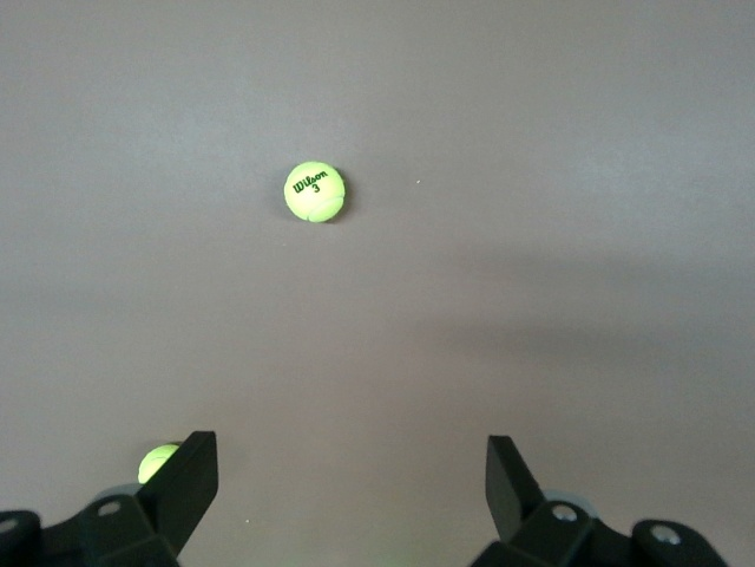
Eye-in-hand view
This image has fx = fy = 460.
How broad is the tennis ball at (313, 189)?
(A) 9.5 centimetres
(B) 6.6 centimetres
B
